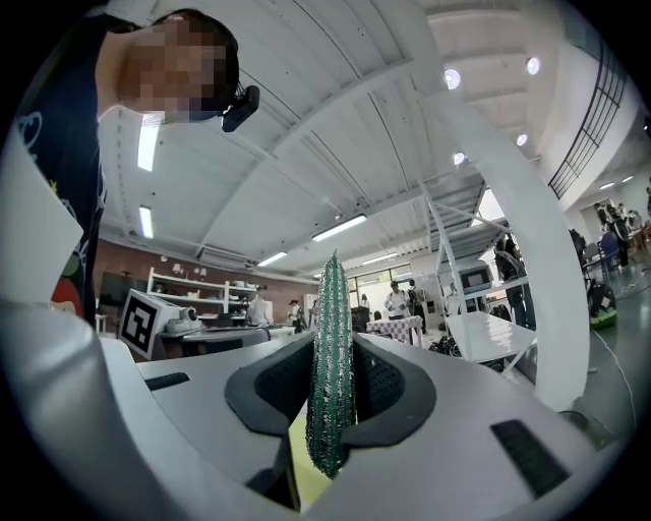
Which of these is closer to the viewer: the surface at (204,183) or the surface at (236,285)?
the surface at (204,183)

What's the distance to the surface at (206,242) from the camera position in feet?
~11.3 feet

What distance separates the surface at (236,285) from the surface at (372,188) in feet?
~14.9 feet

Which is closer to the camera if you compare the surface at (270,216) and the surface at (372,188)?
the surface at (372,188)

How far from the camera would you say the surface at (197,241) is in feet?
~11.0 feet

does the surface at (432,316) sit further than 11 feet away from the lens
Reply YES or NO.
YES

